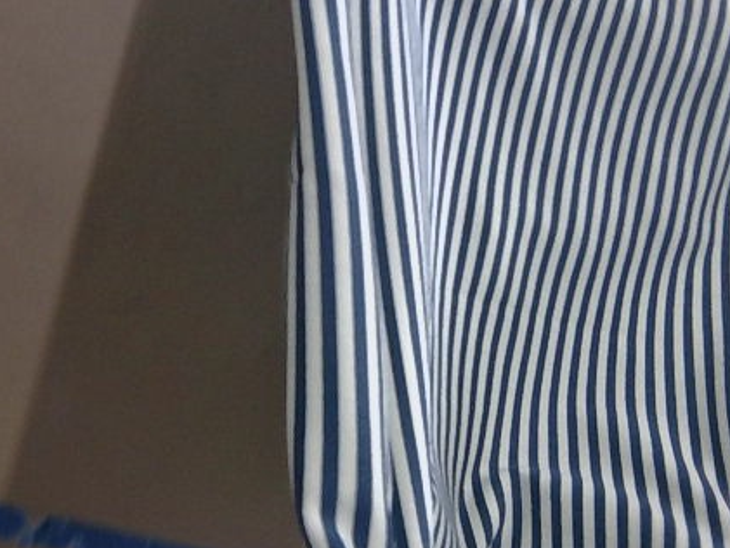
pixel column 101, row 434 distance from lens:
9.3 inches
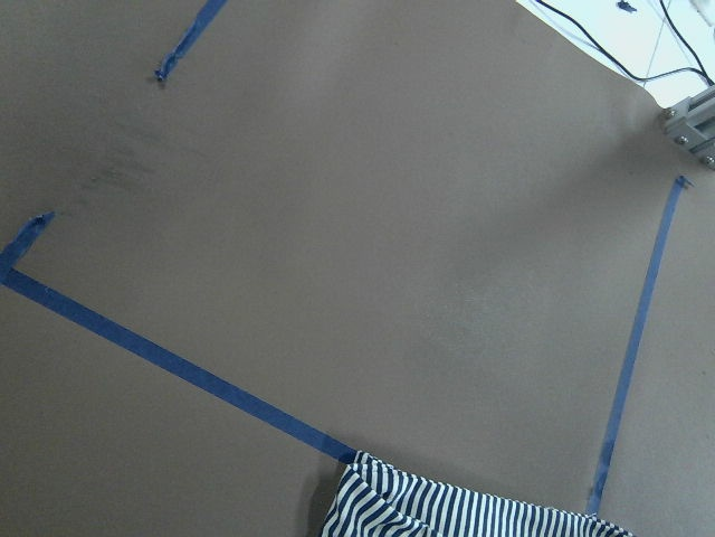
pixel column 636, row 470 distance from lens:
14.8 inches
